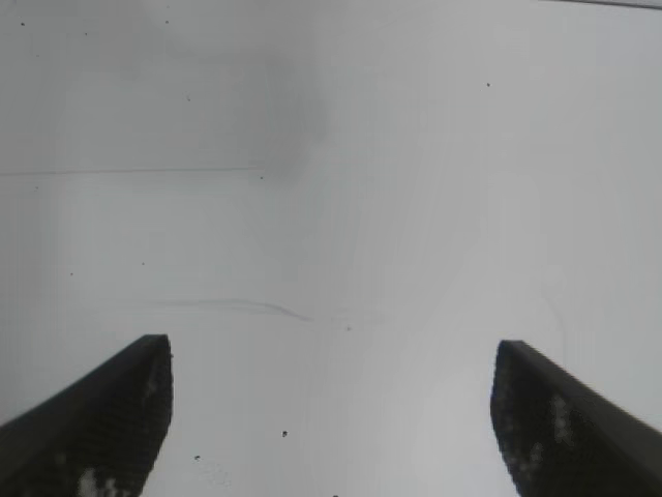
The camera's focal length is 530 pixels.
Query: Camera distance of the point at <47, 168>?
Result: 27.6 centimeters
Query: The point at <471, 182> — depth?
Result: 27.8 centimeters
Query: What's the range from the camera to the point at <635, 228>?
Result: 28.0 centimeters
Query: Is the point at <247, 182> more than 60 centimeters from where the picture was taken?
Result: no
